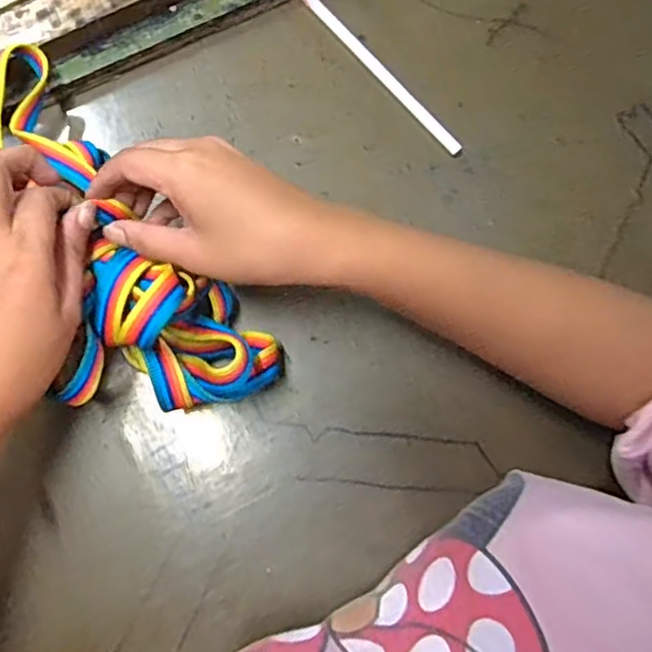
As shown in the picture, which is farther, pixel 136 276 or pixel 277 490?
pixel 277 490

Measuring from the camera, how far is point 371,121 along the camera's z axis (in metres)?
0.442

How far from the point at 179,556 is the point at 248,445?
72 mm

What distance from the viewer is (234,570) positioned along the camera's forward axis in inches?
15.64

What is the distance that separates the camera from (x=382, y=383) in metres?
0.423

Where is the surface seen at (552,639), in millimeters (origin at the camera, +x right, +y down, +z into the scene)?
(75, 103, 255)

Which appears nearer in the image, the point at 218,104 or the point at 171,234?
the point at 171,234

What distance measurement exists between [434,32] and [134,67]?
0.224 meters

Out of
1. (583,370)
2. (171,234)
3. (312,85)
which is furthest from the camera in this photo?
(312,85)

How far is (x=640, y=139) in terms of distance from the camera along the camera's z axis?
0.465 meters

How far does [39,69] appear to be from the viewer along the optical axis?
381 mm

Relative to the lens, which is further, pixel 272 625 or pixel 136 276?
pixel 272 625

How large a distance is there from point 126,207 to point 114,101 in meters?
0.129

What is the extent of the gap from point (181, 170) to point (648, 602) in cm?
24.6

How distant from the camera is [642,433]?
0.353 metres

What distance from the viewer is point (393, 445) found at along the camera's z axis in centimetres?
41.7

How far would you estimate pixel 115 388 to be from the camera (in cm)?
40.2

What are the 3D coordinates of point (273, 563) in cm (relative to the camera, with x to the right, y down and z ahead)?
(-3.2, 13.1, 40.0)

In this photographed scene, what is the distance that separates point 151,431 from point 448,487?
0.588ft

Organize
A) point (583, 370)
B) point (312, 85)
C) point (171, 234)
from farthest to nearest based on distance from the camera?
point (312, 85)
point (583, 370)
point (171, 234)

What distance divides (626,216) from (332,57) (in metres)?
0.232

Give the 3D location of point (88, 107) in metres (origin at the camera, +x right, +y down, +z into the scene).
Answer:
(-0.170, -0.156, 0.423)

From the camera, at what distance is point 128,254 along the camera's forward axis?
1.121 ft
